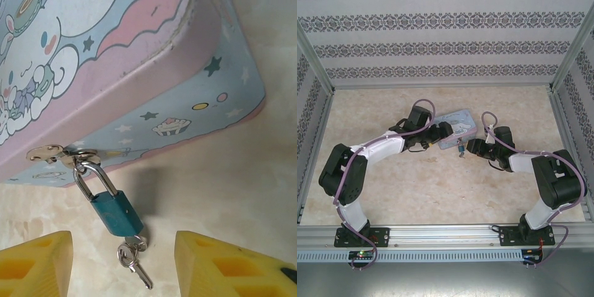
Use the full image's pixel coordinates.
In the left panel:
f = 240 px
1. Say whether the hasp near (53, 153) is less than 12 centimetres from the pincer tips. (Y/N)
Y
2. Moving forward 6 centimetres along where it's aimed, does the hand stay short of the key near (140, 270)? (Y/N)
N
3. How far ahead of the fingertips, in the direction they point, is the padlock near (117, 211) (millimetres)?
33 millimetres
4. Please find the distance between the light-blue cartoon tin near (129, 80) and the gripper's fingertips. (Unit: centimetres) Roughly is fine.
6 centimetres
